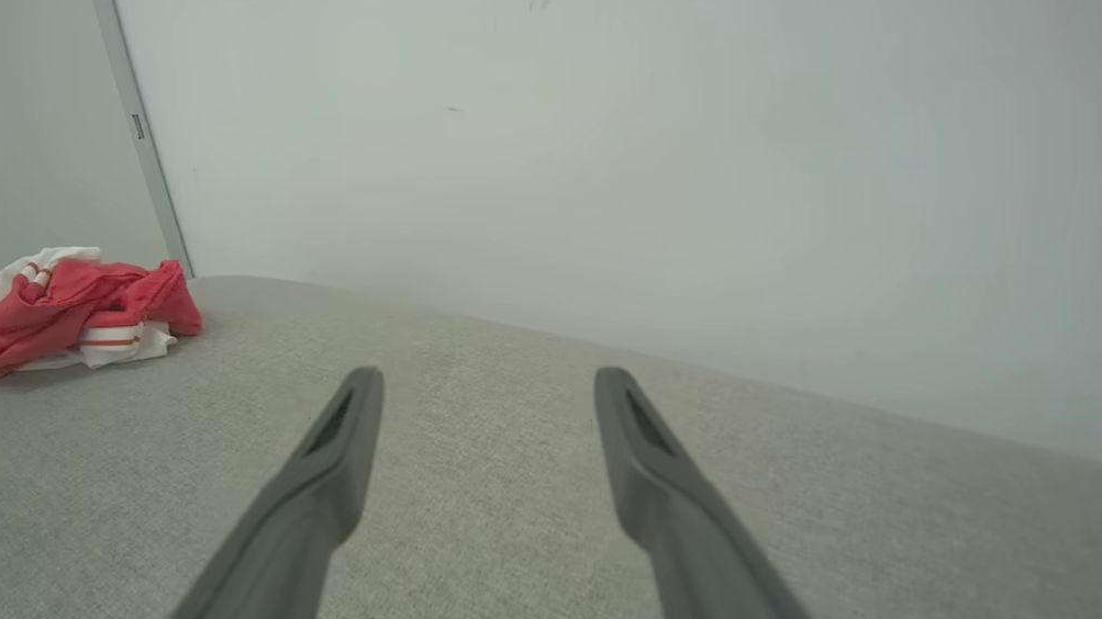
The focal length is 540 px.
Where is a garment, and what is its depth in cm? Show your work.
Location: (84, 312)
Opposite edges: (40, 252), (56, 367)
Span in pixels = sqrt((56 - 40)**2 + (367 - 252)**2) = 116 px
Actual span ~ 8.7 cm
Depth = focal length * actual span / span in pixels = 540 * 8.7 / 116 = 40.5 cm
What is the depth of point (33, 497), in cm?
26.7
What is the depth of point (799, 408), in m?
0.322
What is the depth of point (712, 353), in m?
0.527
